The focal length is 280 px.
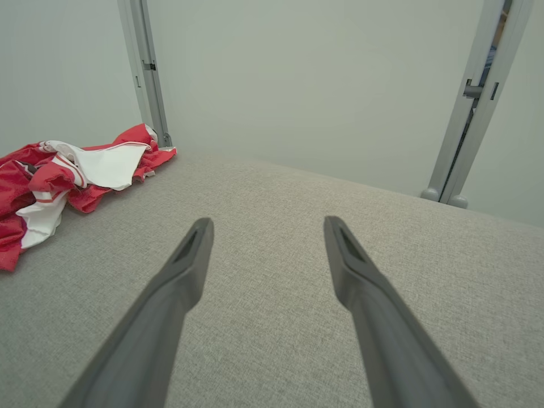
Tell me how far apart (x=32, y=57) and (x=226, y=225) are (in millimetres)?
736

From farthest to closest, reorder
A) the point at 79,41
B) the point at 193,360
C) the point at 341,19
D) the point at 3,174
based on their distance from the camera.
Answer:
the point at 79,41
the point at 341,19
the point at 3,174
the point at 193,360

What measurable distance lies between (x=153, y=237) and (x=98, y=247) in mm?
62

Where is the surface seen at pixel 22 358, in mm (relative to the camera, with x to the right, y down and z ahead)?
(-203, 126, 209)

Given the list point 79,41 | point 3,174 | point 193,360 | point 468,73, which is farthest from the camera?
point 79,41

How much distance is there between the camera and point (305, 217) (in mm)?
353

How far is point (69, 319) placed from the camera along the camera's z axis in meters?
0.23

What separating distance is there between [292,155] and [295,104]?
0.16 metres

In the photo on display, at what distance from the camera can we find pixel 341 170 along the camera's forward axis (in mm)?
833

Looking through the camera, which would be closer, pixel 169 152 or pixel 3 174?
pixel 3 174

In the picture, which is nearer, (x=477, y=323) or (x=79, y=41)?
(x=477, y=323)

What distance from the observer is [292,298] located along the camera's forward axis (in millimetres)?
246

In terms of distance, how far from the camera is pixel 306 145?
854mm

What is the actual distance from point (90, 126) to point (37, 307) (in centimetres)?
74.2

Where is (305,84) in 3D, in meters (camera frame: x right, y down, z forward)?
(0.093, -0.330, 0.772)

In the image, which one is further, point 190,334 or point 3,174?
point 3,174

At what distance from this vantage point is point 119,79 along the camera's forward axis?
2.832 feet

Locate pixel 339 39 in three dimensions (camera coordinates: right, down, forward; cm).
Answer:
(16.6, -40.3, 68.4)

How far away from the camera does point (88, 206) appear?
361mm

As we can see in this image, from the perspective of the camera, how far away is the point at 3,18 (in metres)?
0.57

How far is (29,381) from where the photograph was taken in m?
0.20

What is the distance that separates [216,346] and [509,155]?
727mm

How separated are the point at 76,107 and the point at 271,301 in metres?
0.85
